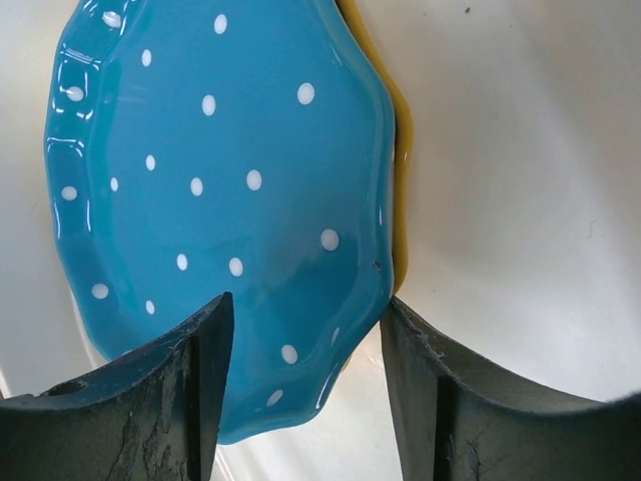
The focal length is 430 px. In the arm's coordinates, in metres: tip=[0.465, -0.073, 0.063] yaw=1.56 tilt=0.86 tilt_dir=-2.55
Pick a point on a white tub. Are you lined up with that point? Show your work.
White tub: at (575, 94)
Spot straight below the gripper: (315, 299)
Offset right in the picture: about 0.072 m
Offset up in the picture: about 0.069 m
Picture right, in the arm's axes = (cos(yaw), sin(yaw)) = (cos(1.56), sin(1.56)) = (0.011, 1.000)
Picture up, in the arm's axes = (-sin(yaw), cos(yaw)) = (-1.000, 0.011)
Move = offset right * picture right + offset up * picture up = 0.072 * (0.011, 1.000) + 0.069 * (-1.000, 0.011) = (-0.068, 0.073) m
New position = tip + move = (0.465, -0.073) + (-0.068, 0.073) = (0.397, 0.000) m
Distance to move = sqrt((-0.068)^2 + 0.073^2) = 0.100 m
Lined up (within 0.02 m)? 0.100 >= 0.02, so no
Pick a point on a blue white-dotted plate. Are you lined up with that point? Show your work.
Blue white-dotted plate: at (221, 119)
Spot straight below the gripper: (315, 299)
Offset right in the picture: about -0.044 m
Offset up in the picture: about 0.064 m
Picture right, in the arm's axes = (cos(yaw), sin(yaw)) = (cos(1.56), sin(1.56)) = (0.011, 1.000)
Picture up, in the arm's axes = (-sin(yaw), cos(yaw)) = (-1.000, 0.011)
Move = offset right * picture right + offset up * picture up = -0.044 * (0.011, 1.000) + 0.064 * (-1.000, 0.011) = (-0.064, -0.043) m
New position = tip + move = (0.465, -0.073) + (-0.064, -0.043) = (0.401, -0.116) m
Distance to move = sqrt((-0.064)^2 + (-0.043)^2) = 0.077 m
Lined up (within 0.02 m)? 0.077 >= 0.02, so no
